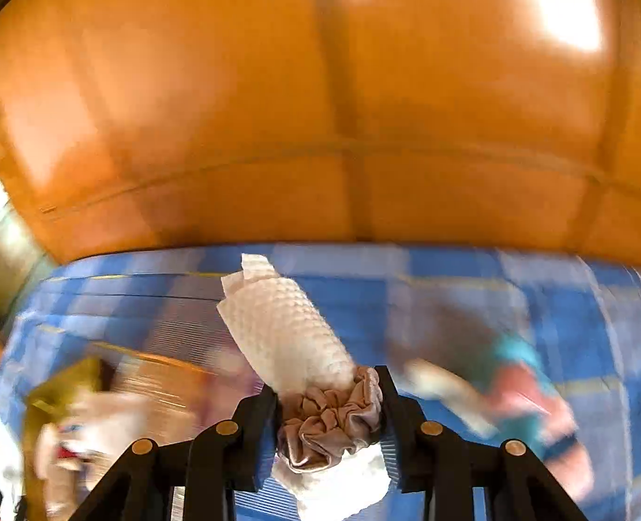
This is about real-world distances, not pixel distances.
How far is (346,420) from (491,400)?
231 mm

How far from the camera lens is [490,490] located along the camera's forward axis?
4.7 centimetres

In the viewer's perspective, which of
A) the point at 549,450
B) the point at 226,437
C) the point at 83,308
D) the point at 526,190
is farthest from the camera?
the point at 83,308

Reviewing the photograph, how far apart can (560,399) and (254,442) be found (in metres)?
0.318

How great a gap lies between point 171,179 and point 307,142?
0.243 metres

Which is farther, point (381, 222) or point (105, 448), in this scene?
point (381, 222)

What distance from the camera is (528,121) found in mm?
263

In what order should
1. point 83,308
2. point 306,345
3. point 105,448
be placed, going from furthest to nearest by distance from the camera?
1. point 83,308
2. point 105,448
3. point 306,345

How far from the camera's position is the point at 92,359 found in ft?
1.059

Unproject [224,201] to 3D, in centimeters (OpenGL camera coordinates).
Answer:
(-15.8, 10.0, -45.1)

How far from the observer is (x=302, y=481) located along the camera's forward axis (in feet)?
0.253

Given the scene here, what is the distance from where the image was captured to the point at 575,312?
0.297 m

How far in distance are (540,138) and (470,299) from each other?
0.814ft

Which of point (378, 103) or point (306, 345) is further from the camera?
point (378, 103)

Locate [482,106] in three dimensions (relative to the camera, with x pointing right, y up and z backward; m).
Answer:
(0.192, 0.194, -0.272)

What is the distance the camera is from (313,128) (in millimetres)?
343

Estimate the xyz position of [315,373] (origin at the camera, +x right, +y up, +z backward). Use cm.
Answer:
(-0.2, -3.5, -8.5)

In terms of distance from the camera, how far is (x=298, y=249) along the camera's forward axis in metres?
0.464

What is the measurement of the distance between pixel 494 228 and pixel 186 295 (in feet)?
1.667

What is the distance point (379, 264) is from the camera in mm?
418

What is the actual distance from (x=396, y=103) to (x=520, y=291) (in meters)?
0.306

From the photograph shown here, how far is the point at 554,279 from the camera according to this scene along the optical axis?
344 millimetres

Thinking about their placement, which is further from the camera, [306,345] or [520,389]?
[520,389]
